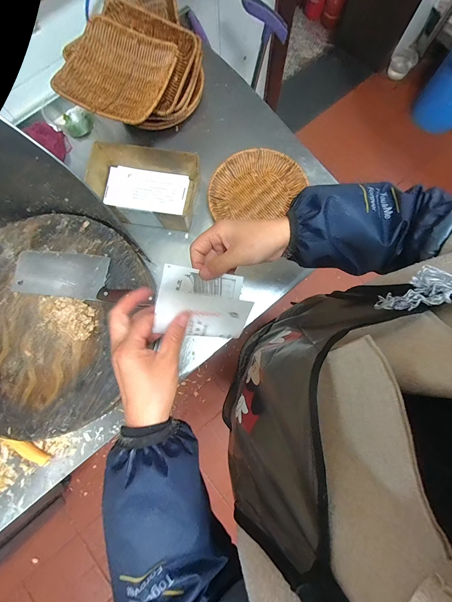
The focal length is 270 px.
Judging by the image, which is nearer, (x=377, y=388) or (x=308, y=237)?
(x=377, y=388)

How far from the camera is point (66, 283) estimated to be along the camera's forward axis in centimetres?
52.8

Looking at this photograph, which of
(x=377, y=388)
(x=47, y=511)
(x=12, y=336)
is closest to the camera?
(x=377, y=388)

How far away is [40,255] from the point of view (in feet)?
1.786

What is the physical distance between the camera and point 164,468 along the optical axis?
0.227 meters

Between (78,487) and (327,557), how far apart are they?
1.517 m

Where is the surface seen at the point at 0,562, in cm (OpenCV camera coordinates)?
(-78.8, 91.2, 94.5)

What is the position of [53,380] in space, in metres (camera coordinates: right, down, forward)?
(-0.325, 0.150, 0.512)

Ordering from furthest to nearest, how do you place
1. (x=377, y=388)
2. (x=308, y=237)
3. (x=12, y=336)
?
1. (x=12, y=336)
2. (x=308, y=237)
3. (x=377, y=388)

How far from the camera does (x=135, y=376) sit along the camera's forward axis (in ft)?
0.807

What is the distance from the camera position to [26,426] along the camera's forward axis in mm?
496

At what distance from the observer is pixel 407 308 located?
0.741ft

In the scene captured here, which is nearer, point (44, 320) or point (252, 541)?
point (252, 541)

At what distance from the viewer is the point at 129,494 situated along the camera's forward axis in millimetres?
219

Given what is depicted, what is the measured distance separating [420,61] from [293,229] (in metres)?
1.975

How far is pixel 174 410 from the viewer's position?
1.297 metres

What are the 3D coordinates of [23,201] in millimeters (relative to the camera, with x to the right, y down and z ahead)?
(-407, -200, 544)

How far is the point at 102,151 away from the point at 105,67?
0.505 ft

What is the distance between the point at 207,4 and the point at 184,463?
1.087 m

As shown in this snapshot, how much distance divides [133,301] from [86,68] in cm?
54.3

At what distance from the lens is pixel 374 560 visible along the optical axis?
154mm

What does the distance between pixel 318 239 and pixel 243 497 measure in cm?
27.8

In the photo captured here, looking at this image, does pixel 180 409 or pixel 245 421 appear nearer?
pixel 245 421
